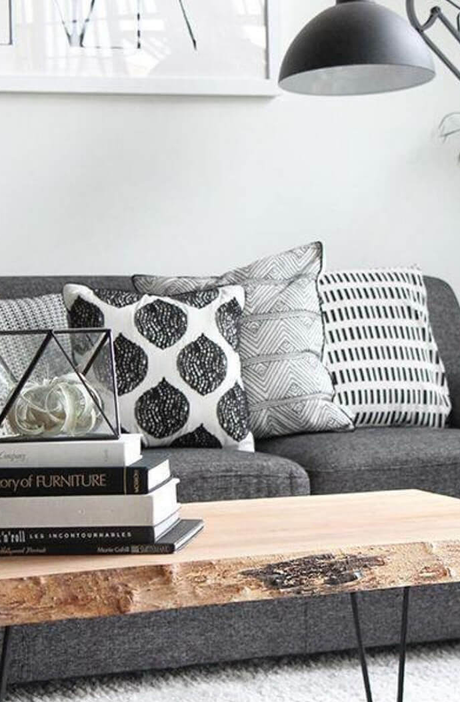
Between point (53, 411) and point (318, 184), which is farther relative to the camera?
point (318, 184)

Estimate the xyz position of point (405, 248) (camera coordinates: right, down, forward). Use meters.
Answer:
(0.50, -0.29, 3.76)

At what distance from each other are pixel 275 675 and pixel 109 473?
1154 millimetres

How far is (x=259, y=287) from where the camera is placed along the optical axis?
311 cm

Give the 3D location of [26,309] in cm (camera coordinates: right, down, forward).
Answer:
(-46, -9, 296)

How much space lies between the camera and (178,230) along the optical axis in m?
3.54

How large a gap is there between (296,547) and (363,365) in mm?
1688

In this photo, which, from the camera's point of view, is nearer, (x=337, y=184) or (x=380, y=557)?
(x=380, y=557)

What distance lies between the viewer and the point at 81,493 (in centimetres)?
150

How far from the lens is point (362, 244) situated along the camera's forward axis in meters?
3.72

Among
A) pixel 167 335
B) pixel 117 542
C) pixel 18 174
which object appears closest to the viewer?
pixel 117 542

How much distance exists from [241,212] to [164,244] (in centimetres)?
24

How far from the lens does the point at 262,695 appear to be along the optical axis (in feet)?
7.90

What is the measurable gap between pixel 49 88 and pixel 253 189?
63 centimetres

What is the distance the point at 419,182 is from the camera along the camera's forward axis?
12.4ft

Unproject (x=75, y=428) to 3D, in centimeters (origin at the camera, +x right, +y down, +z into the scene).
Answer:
(-19, 9, 157)

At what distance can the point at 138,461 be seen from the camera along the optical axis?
1.56 metres

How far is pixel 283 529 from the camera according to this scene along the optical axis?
166 centimetres

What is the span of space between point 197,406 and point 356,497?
33.0 inches

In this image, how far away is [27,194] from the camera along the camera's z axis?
3.41 meters

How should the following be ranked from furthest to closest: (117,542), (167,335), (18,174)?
1. (18,174)
2. (167,335)
3. (117,542)

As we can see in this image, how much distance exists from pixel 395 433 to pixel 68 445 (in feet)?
4.91

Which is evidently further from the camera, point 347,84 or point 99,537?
point 347,84
